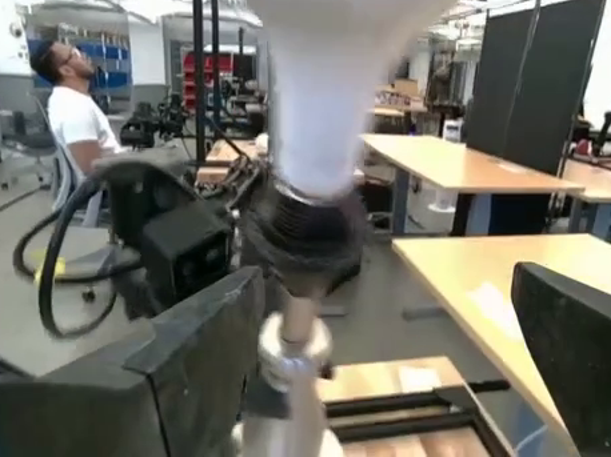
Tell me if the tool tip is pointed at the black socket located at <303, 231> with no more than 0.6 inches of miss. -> No.
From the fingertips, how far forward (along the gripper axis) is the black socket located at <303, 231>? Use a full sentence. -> Moving straight along its axis, the tool tip reaches the level of the black socket located at <303, 231> after 2.6 inches.
